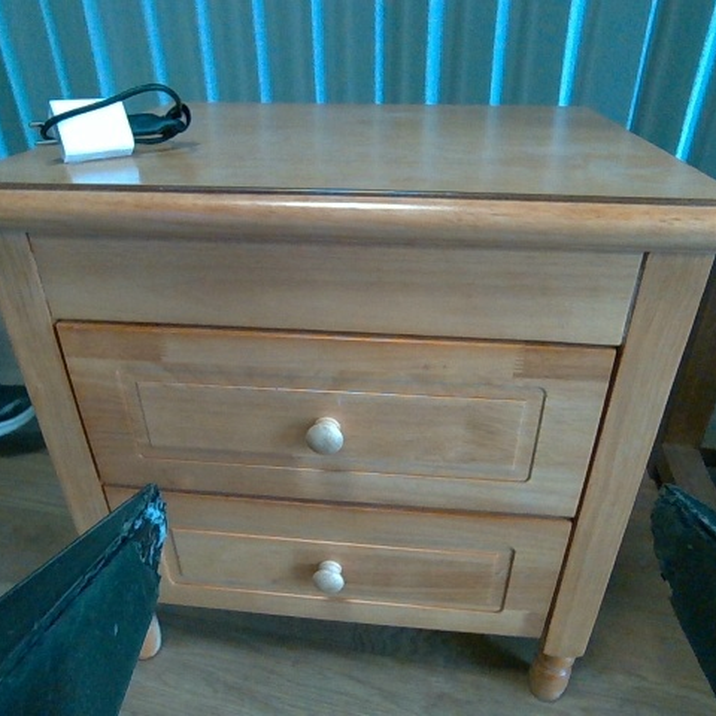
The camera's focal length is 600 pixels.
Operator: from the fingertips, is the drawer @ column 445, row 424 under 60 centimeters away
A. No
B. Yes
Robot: B
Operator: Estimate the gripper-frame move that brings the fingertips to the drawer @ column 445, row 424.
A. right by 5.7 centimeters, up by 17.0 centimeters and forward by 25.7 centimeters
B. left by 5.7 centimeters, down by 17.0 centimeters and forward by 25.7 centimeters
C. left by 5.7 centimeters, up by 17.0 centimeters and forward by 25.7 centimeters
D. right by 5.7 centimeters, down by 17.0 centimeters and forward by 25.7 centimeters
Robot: D
